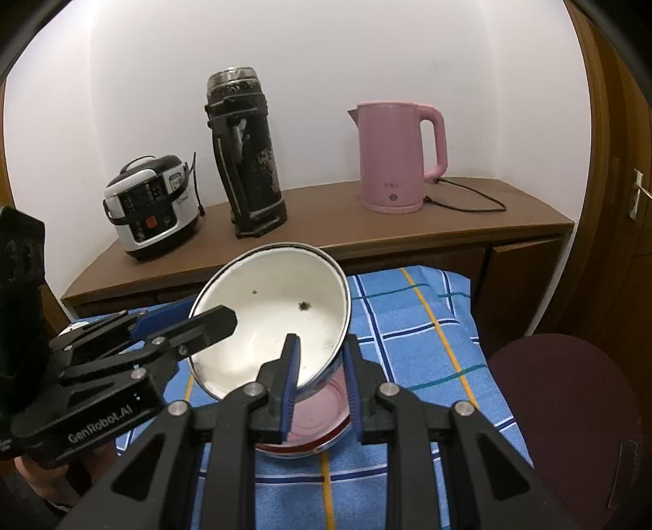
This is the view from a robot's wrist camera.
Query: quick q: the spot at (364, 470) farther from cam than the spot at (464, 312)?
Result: no
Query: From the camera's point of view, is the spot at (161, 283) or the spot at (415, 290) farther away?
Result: the spot at (161, 283)
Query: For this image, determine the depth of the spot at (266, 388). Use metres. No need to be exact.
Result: 0.08 m
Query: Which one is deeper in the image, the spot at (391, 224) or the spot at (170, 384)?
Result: the spot at (391, 224)
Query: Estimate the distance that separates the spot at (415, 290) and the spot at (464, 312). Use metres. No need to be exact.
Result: 0.09 m
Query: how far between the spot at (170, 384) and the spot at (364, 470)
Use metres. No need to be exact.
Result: 0.25 m
